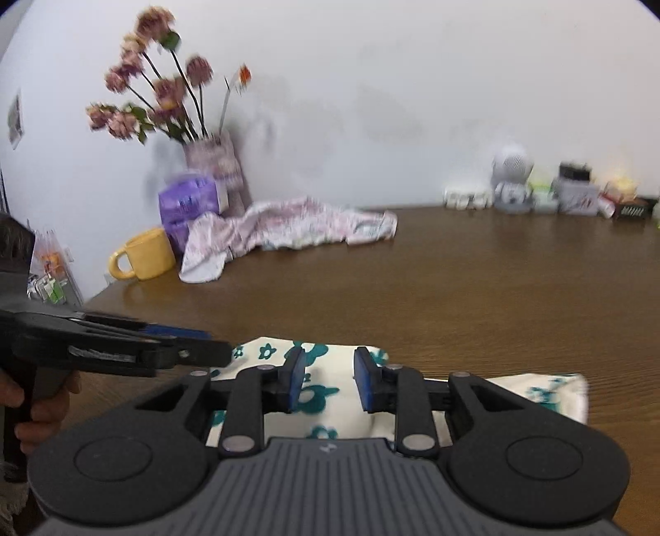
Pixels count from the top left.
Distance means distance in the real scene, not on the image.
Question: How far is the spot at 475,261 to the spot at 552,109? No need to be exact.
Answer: 46 cm.

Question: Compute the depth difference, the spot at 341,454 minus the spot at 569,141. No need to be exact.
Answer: -43 cm.

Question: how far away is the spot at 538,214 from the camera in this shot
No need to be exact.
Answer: 51 cm.

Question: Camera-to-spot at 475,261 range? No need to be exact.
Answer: 38 cm.

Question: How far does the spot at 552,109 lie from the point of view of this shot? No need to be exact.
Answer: 47 cm.

